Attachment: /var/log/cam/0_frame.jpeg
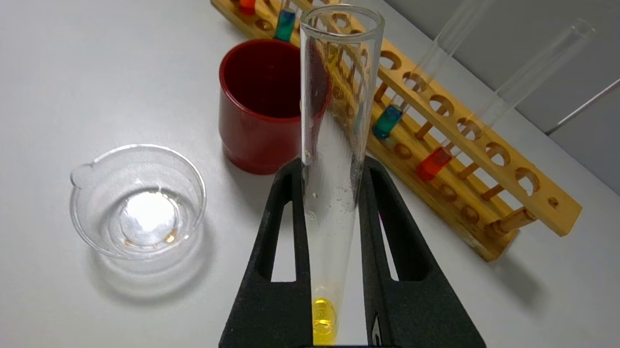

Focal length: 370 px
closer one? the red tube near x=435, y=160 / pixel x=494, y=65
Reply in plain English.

Looking at the red tube near x=435, y=160 and pixel x=494, y=65, what sits nearer the lens is the red tube near x=435, y=160.

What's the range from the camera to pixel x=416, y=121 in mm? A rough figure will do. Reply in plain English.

Seen from the camera, pixel x=416, y=121 lies at a depth of 415 mm.

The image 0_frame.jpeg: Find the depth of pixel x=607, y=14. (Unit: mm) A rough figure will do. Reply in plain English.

The depth of pixel x=607, y=14 is 368 mm.

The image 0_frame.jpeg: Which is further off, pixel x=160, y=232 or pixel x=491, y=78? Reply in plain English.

Of the pair pixel x=160, y=232 and pixel x=491, y=78, the one farther out is pixel x=491, y=78.

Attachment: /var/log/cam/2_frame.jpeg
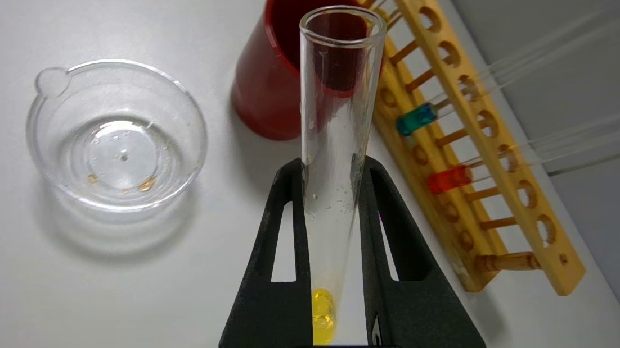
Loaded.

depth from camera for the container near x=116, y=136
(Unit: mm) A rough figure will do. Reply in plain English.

The container near x=116, y=136 is at a depth of 231 mm.

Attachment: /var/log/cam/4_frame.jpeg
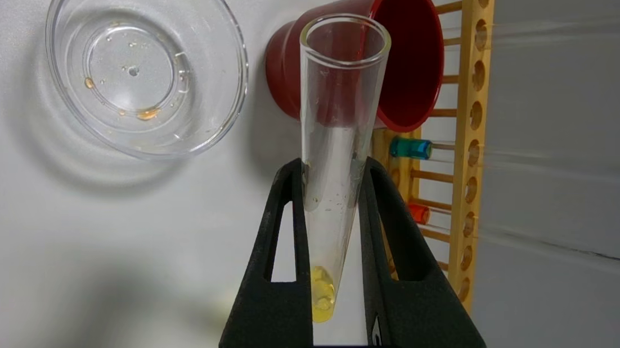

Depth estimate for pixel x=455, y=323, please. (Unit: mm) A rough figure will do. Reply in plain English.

The estimated depth of pixel x=455, y=323 from the camera is 82 mm.

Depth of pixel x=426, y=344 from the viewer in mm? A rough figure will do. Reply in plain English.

The distance from the camera to pixel x=426, y=344 comes out to 78 mm.

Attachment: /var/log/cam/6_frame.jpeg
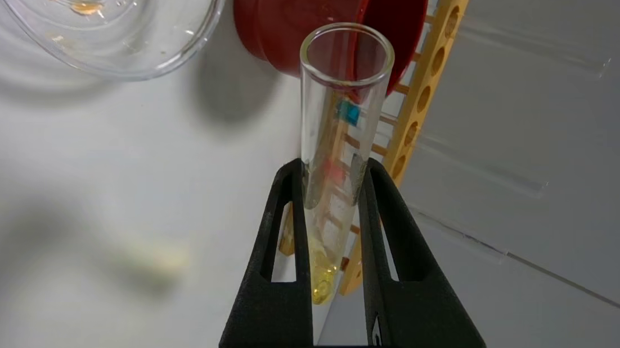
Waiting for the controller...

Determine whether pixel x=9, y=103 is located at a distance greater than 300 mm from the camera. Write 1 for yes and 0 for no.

0

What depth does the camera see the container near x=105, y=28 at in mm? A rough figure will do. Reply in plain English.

The estimated depth of the container near x=105, y=28 from the camera is 164 mm.

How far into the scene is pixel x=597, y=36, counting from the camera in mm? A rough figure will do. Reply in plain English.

The camera depth at pixel x=597, y=36 is 393 mm.

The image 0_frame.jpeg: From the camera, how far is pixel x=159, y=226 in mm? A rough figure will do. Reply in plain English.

The camera is separated from pixel x=159, y=226 by 284 mm.

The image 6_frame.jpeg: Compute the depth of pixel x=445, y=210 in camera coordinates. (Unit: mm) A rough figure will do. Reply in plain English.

Along the camera's viewing axis, pixel x=445, y=210 is 503 mm out.

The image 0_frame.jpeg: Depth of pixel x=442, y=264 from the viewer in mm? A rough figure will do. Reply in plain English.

Pixel x=442, y=264 lies at roughly 334 mm from the camera.

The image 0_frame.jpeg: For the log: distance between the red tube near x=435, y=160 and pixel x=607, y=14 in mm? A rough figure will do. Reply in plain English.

The red tube near x=435, y=160 and pixel x=607, y=14 sit about 228 mm from each other.

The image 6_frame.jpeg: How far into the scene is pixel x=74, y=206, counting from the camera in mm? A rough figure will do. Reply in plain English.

Measured from the camera, pixel x=74, y=206 is 183 mm away.

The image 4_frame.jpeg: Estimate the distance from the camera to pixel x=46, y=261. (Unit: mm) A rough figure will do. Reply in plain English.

The camera sees pixel x=46, y=261 at a depth of 169 mm.

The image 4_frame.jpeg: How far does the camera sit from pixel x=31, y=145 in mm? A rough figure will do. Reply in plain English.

Relative to the camera, pixel x=31, y=145 sits at a depth of 161 mm.

